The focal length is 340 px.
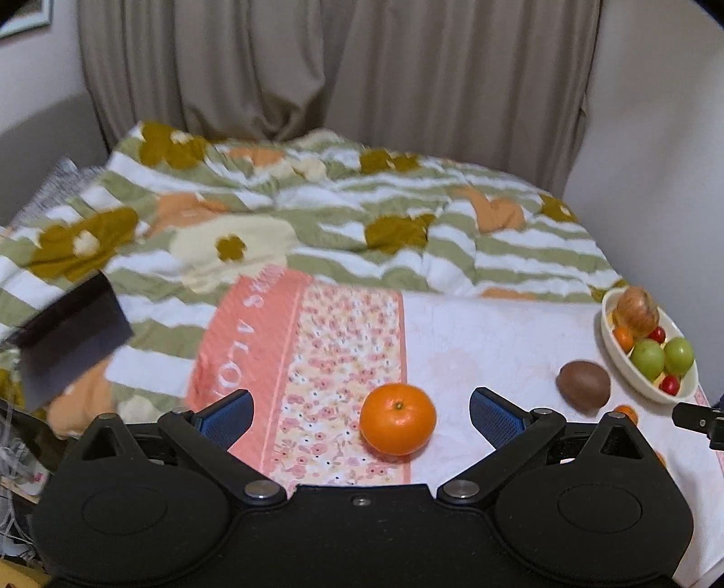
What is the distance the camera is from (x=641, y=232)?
814mm

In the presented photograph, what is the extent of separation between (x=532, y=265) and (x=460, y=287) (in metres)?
0.27

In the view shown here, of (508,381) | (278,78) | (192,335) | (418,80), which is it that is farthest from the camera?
(418,80)

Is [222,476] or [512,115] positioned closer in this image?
[222,476]

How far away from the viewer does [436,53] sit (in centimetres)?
99.5

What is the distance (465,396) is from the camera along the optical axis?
0.981ft

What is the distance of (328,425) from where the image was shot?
0.881 feet

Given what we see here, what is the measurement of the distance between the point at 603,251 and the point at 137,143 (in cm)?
165.6

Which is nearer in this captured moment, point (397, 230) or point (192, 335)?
point (192, 335)

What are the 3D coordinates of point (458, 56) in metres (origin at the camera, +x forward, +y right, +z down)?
(0.980, 0.371, -1.002)

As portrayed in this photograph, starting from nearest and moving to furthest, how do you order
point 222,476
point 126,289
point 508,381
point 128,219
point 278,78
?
1. point 222,476
2. point 508,381
3. point 126,289
4. point 128,219
5. point 278,78

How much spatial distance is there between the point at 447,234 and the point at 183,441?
2.420 feet

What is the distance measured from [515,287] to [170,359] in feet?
2.28

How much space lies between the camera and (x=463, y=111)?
1.17 meters

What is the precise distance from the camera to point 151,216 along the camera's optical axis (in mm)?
718

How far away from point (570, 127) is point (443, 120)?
0.56m

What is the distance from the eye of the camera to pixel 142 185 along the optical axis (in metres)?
0.78

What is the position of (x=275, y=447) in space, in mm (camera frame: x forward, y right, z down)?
(250, -69, 105)

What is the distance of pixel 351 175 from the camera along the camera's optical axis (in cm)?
101.8

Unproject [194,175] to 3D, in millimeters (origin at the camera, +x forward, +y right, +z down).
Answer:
(808, -472, -394)

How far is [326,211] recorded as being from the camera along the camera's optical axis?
0.82 m

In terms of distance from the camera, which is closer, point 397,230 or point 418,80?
point 397,230

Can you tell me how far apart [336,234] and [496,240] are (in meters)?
0.44
